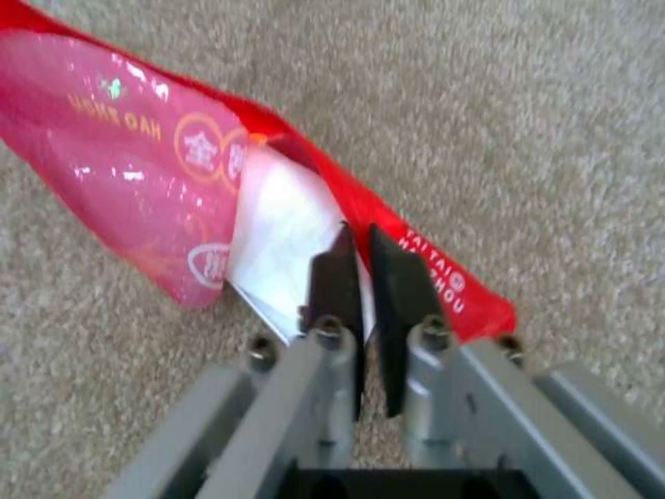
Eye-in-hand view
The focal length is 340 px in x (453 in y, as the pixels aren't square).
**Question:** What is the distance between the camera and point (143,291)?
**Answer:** roughly 0.138 m

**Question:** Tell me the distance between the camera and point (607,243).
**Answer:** roughly 0.152 m

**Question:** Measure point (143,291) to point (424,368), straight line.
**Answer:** roughly 0.114 m

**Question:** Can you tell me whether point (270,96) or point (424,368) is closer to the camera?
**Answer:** point (424,368)

